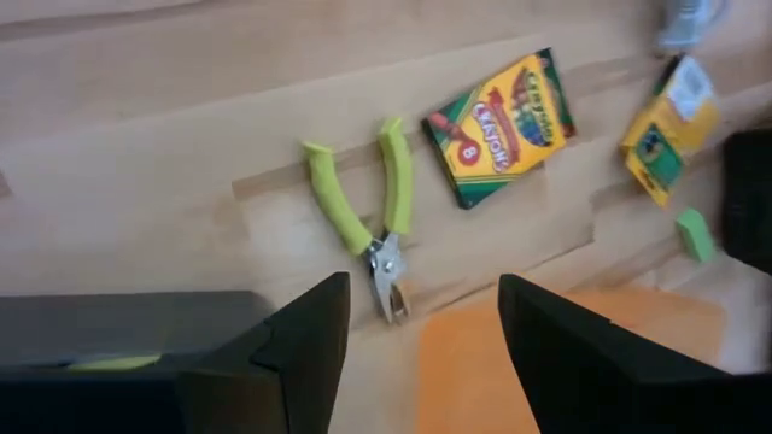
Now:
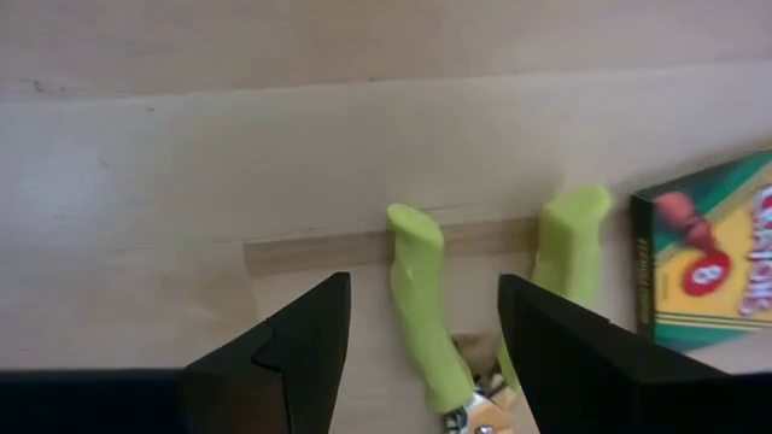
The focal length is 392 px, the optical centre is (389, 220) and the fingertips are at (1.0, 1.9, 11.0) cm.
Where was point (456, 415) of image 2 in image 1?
[369, 258]
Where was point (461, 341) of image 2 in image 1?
[363, 219]
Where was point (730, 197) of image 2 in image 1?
[462, 111]
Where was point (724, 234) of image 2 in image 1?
[467, 130]
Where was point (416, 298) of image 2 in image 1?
[329, 188]
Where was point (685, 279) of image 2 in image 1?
[460, 156]
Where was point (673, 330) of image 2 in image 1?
[467, 187]
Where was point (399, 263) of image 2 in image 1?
[314, 172]
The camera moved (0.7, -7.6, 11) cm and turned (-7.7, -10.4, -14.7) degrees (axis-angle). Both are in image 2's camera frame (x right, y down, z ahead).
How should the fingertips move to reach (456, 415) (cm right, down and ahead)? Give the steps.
In image 1: (369, 258)
Lens distortion: small
With the camera's turn undone = (369, 258) rotated by (7.7, 10.4, 14.7) degrees = (437, 209)
Disparity in y = 209 - 415 = -206 px
Pixels from centre = 209 - 220 = -11 px
Depth = (focal length * move down - pixels from centre * move ahead) / disparity = (392 * (-7.6) - (-11) * 11) / (-206) = (-2979.2 - (-121)) / (-206) = -2858.2 / (-206) = 13.9 cm
Right of the camera = (x - centre x) * depth / focal length = (456 - 389) * 13.9 / 392 = 2.4 cm
Down from the camera = (y - centre y) * depth / focal length = (415 - 220) * 13.9 / 392 = 6.9 cm
Offset = (right, down, depth) - fingertips = (2.4, 6.9, 13.9) - (1.0, 1.9, 11.0) = (1.4, 5.0, 2.9) cm
Between the fingers? no
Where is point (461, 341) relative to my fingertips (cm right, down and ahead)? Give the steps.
In image 1: (363, 219)
Lens distortion: small
With the camera's turn undone = (363, 219) rotated by (7.7, 10.4, 14.7) degrees = (442, 169)
Disparity in y = 169 - 341 = -172 px
Pixels from centre = 169 - 220 = -51 px
Depth = (focal length * move down - pixels from centre * move ahead) / disparity = (392 * (-7.6) - (-51) * 11) / (-172) = (-2979.2 - (-561)) / (-172) = -2418.2 / (-172) = 14.1 cm
Right of the camera = (x - centre x) * depth / focal length = (461 - 389) * 14.1 / 392 = 2.6 cm
Down from the camera = (y - centre y) * depth / focal length = (341 - 220) * 14.1 / 392 = 4.4 cm
Offset = (right, down, depth) - fingertips = (2.6, 4.4, 14.1) - (1.0, 1.9, 11.0) = (1.6, 2.5, 3.1) cm
Between the fingers? no
